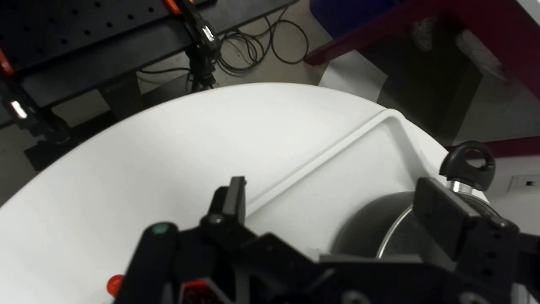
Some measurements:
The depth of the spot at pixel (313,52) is 125.0 centimetres.
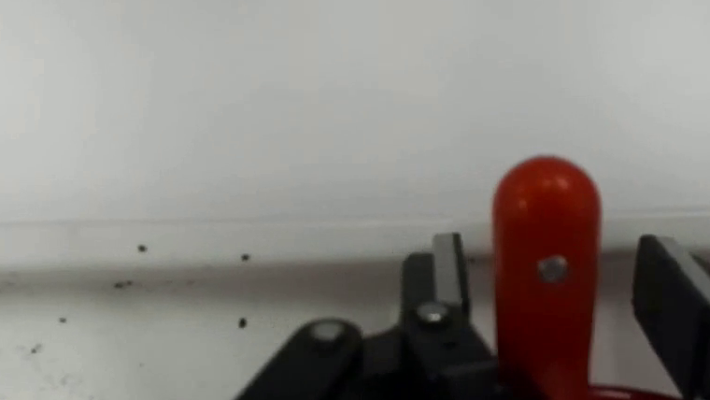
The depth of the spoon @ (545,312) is 13.7 centimetres.
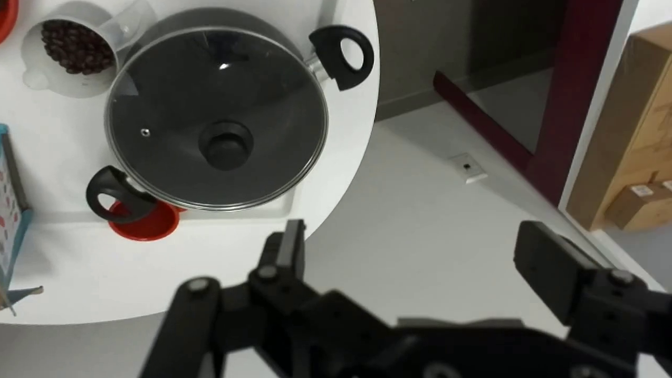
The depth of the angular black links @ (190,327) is 9.0 centimetres.
